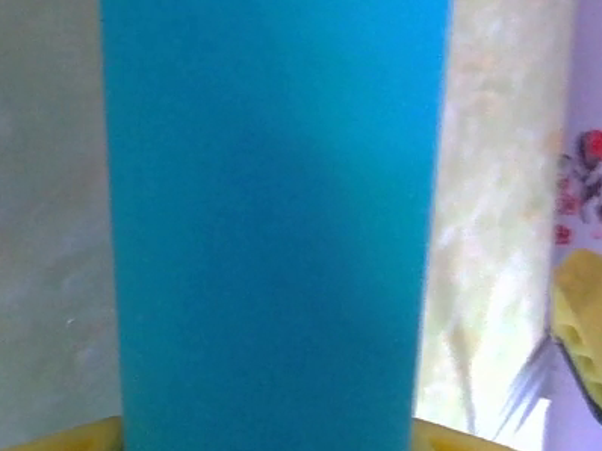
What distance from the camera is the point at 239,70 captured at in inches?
2.41

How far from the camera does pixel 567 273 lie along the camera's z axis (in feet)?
0.729

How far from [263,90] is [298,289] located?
0.023 meters

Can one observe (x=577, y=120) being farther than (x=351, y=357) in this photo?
Yes

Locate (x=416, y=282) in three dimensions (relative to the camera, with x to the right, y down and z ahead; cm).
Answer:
(1.4, 0.7, 7.3)

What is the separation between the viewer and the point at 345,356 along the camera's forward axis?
0.072 m

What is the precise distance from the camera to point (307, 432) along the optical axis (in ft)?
0.237

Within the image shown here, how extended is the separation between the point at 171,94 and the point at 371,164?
0.075ft

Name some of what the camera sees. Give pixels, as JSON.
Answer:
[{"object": "band", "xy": [276, 208]}]

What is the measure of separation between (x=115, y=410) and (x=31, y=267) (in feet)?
0.168

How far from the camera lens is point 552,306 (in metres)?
0.231

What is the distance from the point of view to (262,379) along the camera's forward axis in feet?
0.230

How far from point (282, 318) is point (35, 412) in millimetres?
101

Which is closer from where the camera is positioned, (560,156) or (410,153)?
(410,153)

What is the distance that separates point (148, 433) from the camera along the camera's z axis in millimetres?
74

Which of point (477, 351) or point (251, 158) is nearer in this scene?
point (251, 158)

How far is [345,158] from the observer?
0.212ft

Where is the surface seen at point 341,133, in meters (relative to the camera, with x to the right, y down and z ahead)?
(0.004, -0.010, 0.064)
